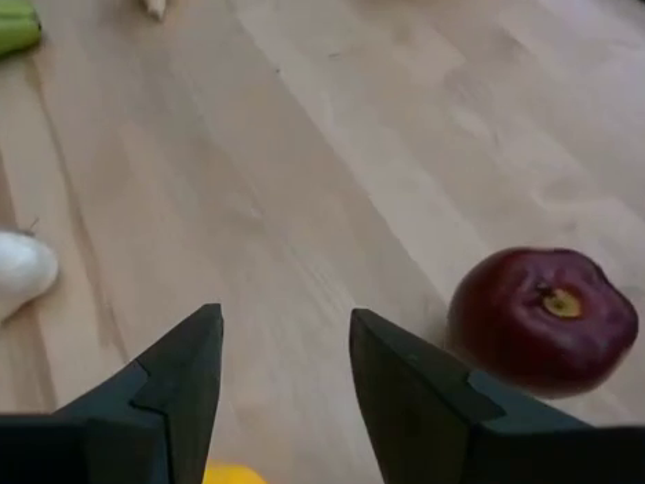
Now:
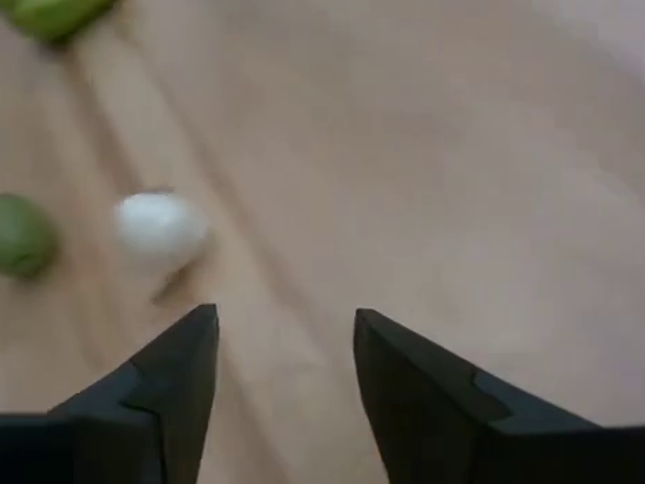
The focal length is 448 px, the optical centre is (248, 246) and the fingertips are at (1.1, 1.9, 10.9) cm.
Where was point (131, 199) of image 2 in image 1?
out of view
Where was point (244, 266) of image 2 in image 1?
[84, 308]
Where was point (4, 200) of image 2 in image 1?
out of view
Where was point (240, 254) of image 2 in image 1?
[83, 297]
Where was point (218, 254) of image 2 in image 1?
[64, 294]
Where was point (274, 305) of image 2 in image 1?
[99, 344]
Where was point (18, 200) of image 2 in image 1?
out of view
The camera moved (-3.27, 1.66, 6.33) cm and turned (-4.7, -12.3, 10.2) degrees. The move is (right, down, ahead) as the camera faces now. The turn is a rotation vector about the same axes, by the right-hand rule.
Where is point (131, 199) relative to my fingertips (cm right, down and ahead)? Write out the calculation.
In image 1: out of view, so can't triangulate
Depth ≈ 22.9 cm
Right of the camera = (x − centre x) × depth ÷ focal length = (131 − 248) × 22.9 ÷ 448 = -6.0 cm
Down from the camera = (y − centre y) × depth ÷ focal length = (199 − 246) × 22.9 ÷ 448 = -2.4 cm
From the fingertips = (right, down, depth) − fingertips = (-6.0, -2.4, 22.9) − (1.1, 1.9, 10.9) = (-7.1, -4.3, 12.0) cm
Is that point where the fingertips would close? no
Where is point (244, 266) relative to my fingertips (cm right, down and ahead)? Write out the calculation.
In image 1: (84, 308)
Lens distortion: small
Without the rotation = (84, 308) rotated by (4.7, 12.3, -10.2) degrees = (197, 287)
Parallax in x = 197 − 244 = -47 px
Pixels from centre = 197 − 248 = -51 px
Depth = (focal length × move right − pixels from centre × move ahead) ÷ parallax = (448 × (-3.27) − (-51) × 6.33) ÷ (-47) = (-1464.96 − (-322.83)) ÷ (-47) = -1142.13 ÷ (-47) = 24.3 cm
Right of the camera = (x − centre x) × depth ÷ focal length = (244 − 248) × 24.3 ÷ 448 = -0.2 cm
Down from the camera = (y − centre y) × depth ÷ focal length = (266 − 246) × 24.3 ÷ 448 = 1.1 cm
From the fingertips = (right, down, depth) − fingertips = (-0.2, 1.1, 24.3) − (1.1, 1.9, 10.9) = (-1.3, -0.8, 13.4) cm
Is that point where the fingertips would close? no
